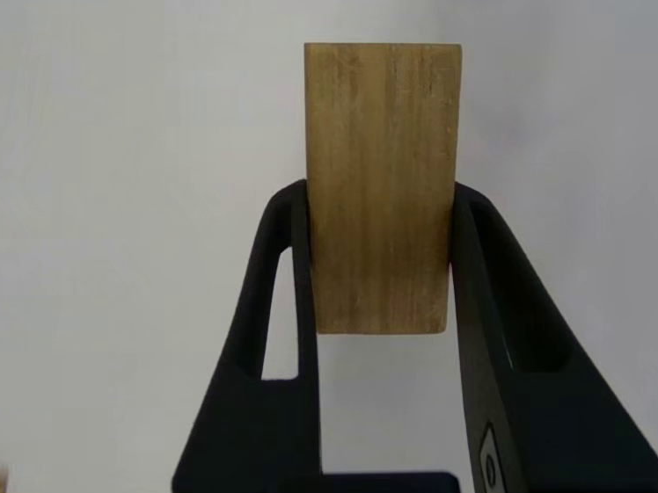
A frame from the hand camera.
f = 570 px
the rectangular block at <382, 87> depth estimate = 0.105m
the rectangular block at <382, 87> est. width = 0.029m
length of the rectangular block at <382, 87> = 0.059m
